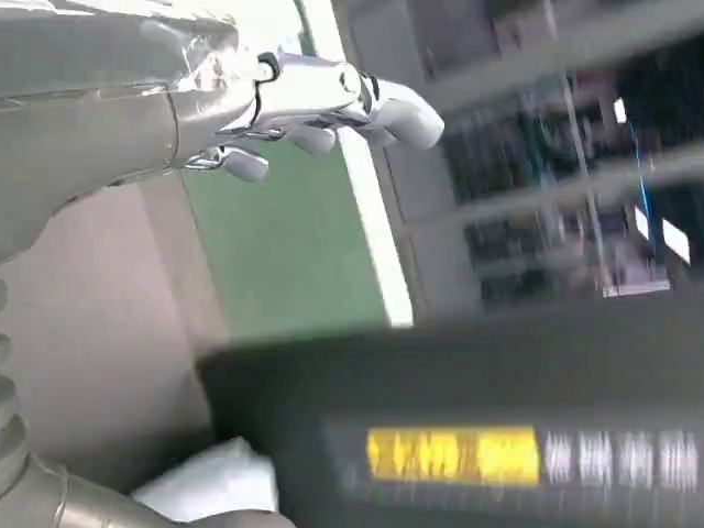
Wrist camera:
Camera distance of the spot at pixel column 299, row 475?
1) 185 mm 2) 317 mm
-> 2
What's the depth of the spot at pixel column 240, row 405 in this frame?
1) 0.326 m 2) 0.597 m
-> 1
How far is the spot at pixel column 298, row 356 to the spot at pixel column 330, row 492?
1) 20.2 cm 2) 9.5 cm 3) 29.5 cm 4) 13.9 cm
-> 2
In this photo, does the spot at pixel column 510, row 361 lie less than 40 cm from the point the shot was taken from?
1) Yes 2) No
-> 1
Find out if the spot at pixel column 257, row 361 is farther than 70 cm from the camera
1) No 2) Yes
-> 1
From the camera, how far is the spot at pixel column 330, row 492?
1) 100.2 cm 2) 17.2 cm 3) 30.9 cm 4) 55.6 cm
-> 3
